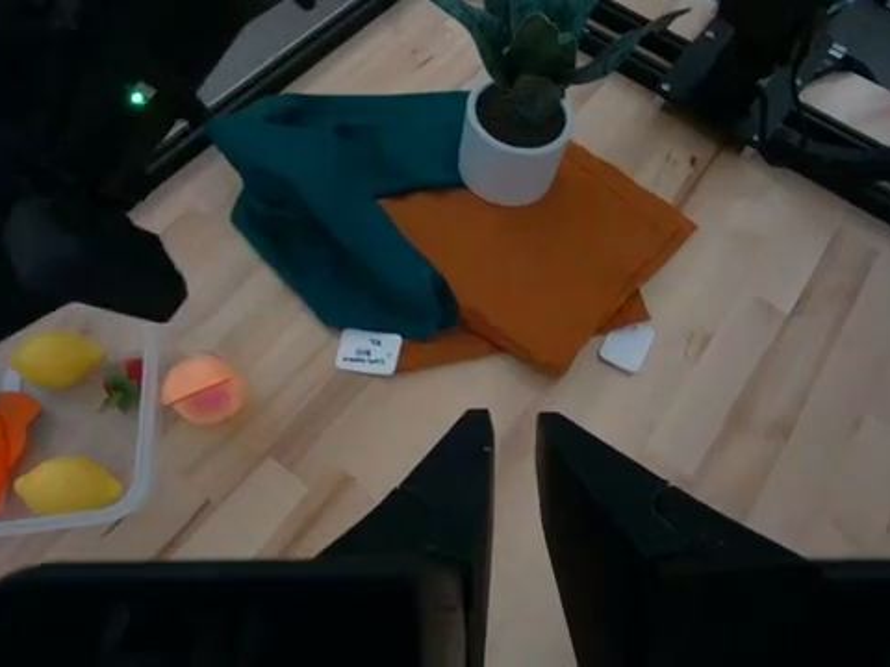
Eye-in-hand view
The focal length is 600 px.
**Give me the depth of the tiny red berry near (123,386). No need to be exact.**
~462 mm

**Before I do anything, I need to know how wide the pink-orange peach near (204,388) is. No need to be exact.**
~57 mm

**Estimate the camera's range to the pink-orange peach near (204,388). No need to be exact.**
~428 mm

